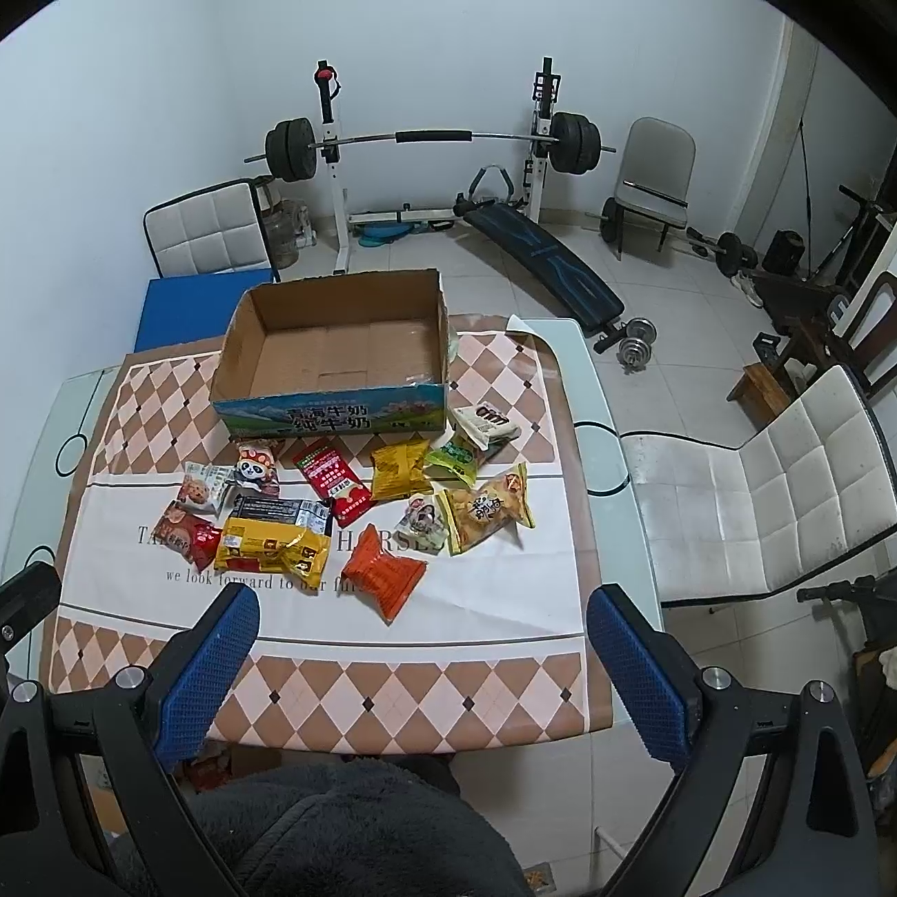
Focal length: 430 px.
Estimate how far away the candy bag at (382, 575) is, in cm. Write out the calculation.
True size ~ 8.8 cm
Endpoints: (352, 553), (408, 594)
Apparent size = sqrt((408 - 352)**2 + (594 - 553)**2) = 69 px
Distance = focal length * true size / apparent size = 430 * 8.8 / 69 = 54.8 cm
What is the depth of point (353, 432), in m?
0.629
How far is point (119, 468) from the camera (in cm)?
62.2
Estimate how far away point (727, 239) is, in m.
1.837
